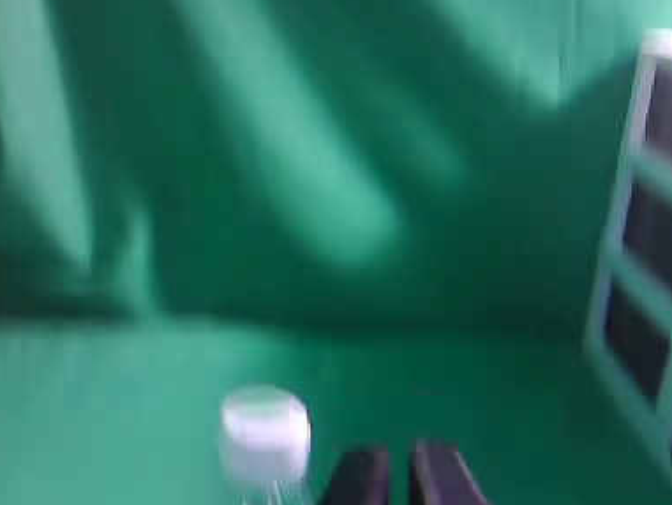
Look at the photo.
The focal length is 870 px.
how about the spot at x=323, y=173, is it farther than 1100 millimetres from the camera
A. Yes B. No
B. No
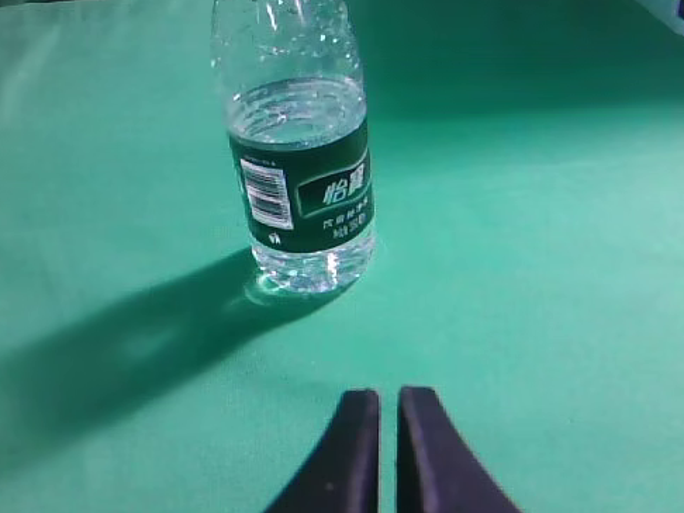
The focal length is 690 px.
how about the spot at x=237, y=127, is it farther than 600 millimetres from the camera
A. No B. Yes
A. No
